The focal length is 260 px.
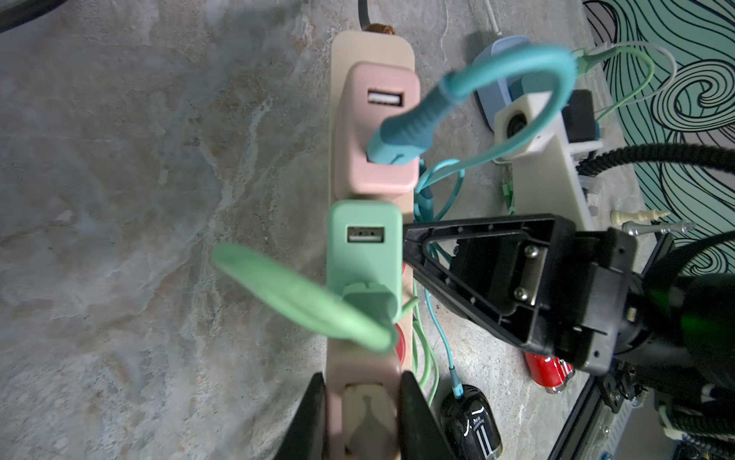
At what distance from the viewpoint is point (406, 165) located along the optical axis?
9.4cm

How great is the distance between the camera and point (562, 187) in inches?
6.25

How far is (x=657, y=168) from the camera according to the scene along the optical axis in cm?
52.1

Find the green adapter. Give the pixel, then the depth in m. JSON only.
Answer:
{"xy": [364, 247], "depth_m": 0.092}

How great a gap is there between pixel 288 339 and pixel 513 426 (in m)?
0.300

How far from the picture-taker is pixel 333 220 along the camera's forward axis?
0.091 meters

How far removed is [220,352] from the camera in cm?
18.2

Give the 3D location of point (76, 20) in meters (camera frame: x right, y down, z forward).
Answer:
(-0.174, -0.122, 0.156)

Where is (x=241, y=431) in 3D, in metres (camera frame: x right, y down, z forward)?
(-0.088, 0.133, 0.186)

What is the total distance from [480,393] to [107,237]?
32.3cm

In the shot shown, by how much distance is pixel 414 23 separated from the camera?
0.889ft

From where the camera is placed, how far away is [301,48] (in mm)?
216

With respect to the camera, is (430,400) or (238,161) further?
(430,400)

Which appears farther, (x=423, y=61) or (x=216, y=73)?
(x=423, y=61)

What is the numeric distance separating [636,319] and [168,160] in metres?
0.308

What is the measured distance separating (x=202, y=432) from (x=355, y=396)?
166 millimetres

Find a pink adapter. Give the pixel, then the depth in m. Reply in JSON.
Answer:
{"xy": [338, 398], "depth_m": 0.079}

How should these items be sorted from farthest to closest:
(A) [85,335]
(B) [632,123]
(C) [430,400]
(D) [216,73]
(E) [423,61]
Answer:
(B) [632,123] > (E) [423,61] > (C) [430,400] > (D) [216,73] > (A) [85,335]

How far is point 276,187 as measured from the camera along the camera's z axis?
203mm
